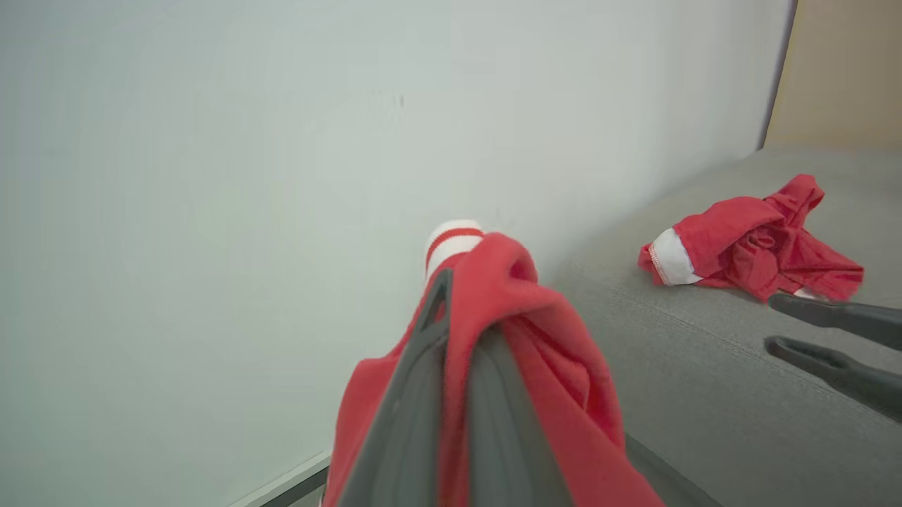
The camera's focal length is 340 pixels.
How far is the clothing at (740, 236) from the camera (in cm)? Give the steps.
Physical span ~ 12.9 cm
Edges: (728, 199), (762, 301)
Span in the image = sqrt((762 - 728)**2 + (301 - 199)**2) = 108 px
Distance = focal length * physical span / span in the image = 340 * 12.9 / 108 = 40.6 cm
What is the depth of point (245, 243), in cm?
40.6
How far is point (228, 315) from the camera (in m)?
0.421
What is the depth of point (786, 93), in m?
1.148
